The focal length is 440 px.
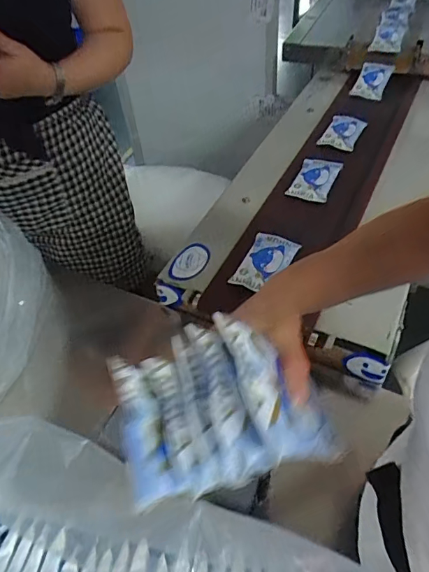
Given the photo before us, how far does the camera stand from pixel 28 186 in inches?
33.31

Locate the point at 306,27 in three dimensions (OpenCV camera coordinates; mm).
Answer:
(318, -892, 1521)

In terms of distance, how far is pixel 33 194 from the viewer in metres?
0.862

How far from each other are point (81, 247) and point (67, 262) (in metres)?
0.051

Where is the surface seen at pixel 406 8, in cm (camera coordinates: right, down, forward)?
(64.3, -92.5, 146.9)

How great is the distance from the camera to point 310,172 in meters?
0.993

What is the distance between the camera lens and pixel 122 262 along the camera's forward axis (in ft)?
3.498

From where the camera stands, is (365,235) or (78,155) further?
(78,155)

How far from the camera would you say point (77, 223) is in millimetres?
935

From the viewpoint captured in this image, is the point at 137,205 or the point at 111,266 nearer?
the point at 111,266

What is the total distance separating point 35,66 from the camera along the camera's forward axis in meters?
0.700

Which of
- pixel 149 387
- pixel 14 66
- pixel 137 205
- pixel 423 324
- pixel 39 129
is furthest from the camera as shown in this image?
pixel 137 205

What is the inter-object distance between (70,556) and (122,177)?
0.722 meters

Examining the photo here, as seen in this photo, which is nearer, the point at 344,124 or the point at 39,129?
the point at 39,129

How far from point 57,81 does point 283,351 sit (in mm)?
679

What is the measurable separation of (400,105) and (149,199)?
30.75 inches

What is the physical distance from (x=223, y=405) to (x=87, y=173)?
2.480 ft

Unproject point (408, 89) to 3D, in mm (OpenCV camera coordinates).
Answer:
(557, -563, 1264)

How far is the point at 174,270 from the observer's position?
0.833m

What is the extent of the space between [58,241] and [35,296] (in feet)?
0.502

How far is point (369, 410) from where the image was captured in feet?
2.996

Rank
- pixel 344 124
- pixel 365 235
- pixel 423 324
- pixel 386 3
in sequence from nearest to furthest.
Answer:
pixel 365 235 < pixel 423 324 < pixel 344 124 < pixel 386 3

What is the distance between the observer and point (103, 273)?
104.5 centimetres
